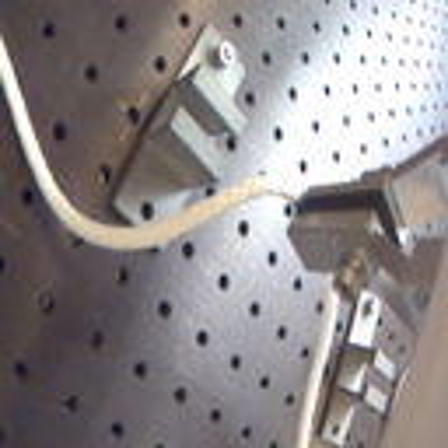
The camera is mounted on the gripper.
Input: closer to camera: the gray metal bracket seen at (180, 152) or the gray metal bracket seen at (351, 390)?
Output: The gray metal bracket seen at (180, 152)
